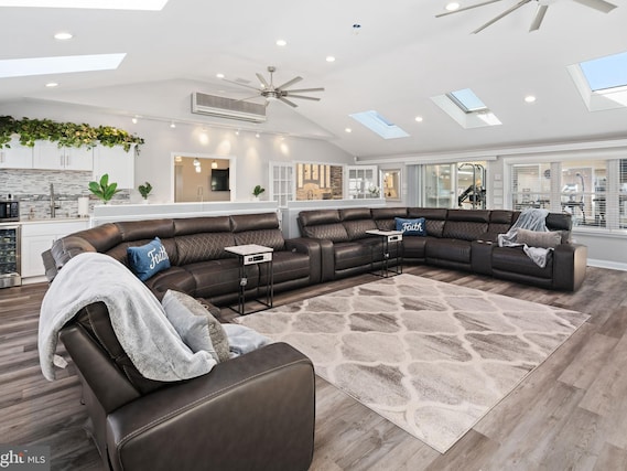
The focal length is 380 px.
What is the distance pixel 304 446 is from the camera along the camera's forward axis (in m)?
1.69

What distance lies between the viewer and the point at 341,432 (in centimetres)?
206

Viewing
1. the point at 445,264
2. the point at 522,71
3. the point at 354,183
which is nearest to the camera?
the point at 522,71

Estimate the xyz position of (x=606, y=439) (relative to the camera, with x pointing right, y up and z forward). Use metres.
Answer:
(1.56, -1.09, 1.95)

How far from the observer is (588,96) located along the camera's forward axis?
5.46m

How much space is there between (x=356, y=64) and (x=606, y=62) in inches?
133

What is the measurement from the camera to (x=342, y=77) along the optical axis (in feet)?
20.1

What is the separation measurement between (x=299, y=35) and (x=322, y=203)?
266cm

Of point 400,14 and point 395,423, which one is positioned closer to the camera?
point 395,423

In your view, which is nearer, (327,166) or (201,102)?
(201,102)

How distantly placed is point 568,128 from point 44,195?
846 cm

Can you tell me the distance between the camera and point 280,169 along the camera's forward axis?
28.6 feet

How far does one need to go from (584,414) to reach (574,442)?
1.08 feet

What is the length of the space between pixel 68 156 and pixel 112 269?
527cm

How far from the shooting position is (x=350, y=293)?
15.4 feet

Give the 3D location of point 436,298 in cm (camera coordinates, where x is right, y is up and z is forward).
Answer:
(149, -76, 449)

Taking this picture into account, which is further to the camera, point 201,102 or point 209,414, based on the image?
point 201,102

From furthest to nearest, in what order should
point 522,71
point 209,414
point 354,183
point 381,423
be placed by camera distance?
point 354,183, point 522,71, point 381,423, point 209,414

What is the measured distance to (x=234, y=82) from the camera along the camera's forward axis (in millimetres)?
6606

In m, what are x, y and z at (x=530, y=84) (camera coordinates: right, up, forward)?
(3.14, 2.18, 5.33)

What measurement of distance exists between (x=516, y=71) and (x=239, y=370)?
5468 millimetres

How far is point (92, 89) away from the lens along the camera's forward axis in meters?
5.99

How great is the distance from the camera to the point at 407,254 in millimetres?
6370
